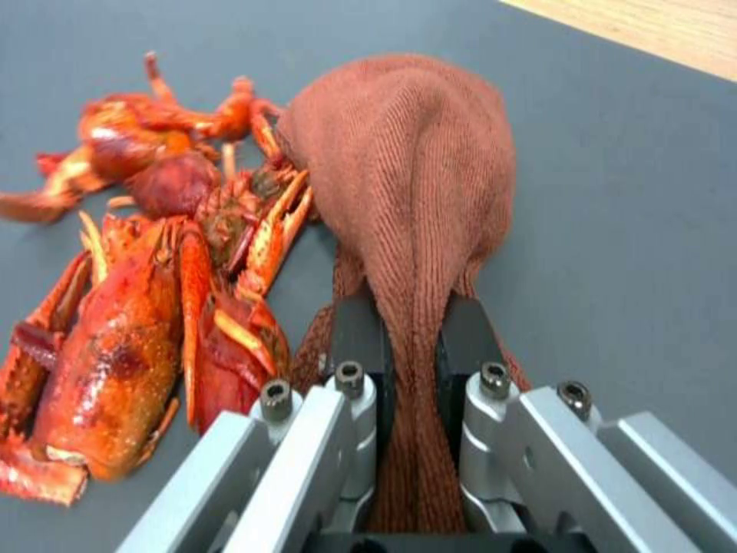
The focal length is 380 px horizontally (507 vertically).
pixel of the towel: column 415, row 177
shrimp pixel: column 153, row 293
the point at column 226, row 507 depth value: 6.9cm.
